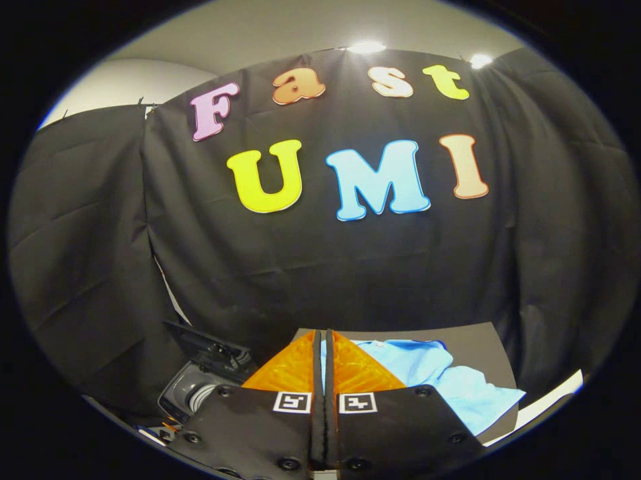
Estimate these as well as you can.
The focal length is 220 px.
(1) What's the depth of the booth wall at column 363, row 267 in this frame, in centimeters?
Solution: 84.2 centimeters
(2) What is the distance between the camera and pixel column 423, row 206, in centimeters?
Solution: 73.3 centimeters
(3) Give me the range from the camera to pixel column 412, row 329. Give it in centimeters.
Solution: 86.8 centimeters
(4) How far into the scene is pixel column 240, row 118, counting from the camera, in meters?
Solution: 0.746 meters
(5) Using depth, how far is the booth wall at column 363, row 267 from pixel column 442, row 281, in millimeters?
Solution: 356 millimeters
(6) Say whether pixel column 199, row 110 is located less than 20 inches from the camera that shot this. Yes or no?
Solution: no
